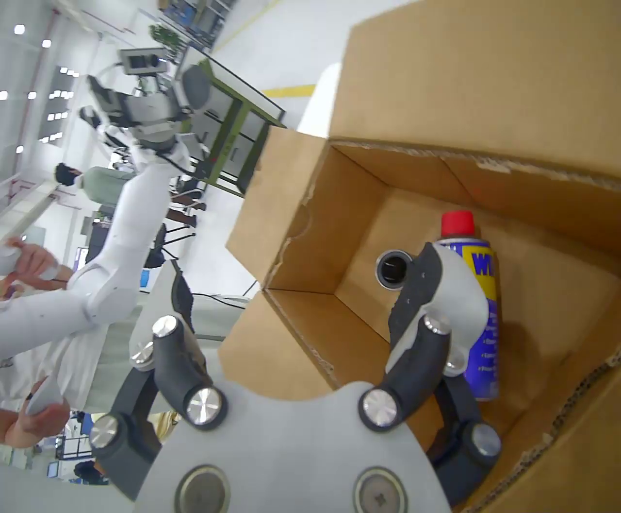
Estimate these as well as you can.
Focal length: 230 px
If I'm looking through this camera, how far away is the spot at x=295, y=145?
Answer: Roughly 33.1 centimetres.
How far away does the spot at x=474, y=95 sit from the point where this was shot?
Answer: Roughly 15.3 centimetres.
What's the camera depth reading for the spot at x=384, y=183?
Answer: Roughly 37.6 centimetres.
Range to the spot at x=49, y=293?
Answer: Roughly 38.6 centimetres.
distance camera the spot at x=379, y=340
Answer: Roughly 33.6 centimetres.
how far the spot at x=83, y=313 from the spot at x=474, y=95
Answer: Roughly 63.2 centimetres.
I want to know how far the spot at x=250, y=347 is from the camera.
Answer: Roughly 31.4 centimetres.
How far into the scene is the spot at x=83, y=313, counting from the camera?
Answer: Roughly 41.4 centimetres.
